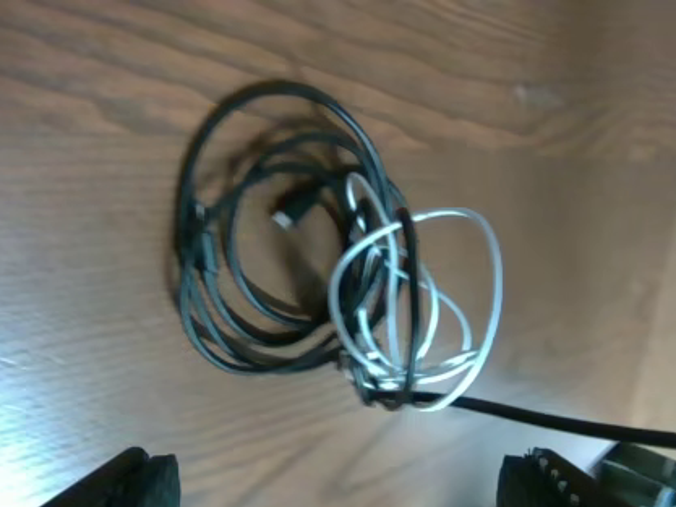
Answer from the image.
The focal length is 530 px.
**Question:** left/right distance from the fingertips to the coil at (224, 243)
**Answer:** 5.5cm to the left

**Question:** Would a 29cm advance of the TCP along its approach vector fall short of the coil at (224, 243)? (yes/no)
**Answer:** no

